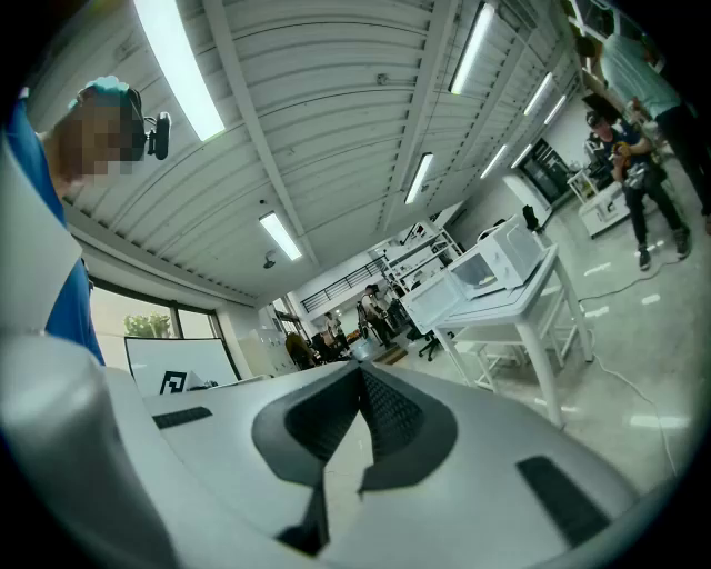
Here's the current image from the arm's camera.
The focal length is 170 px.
1. Let me know the depth of the microwave at pixel 501,257. Answer in m. Number only.
0.54
2. Let me know the depth of point 384,352. Answer in m. Number only.
3.13
3. Let me know the depth of point 311,137. Answer in m. Number only.
1.42
4. Let me know the depth of point 398,156. Answer in m. Number only.
2.24
5. Let me know the depth of point 260,228. Answer in m. Number only.
2.14
6. Let me know the depth of point 503,240. Answer in m. Number only.
0.53
7. Range to point 464,299 in m? Number only.
0.89
8. Estimate the distance that separates the microwave at pixel 501,257 and point 384,352. Answer in m. Number only.
2.99
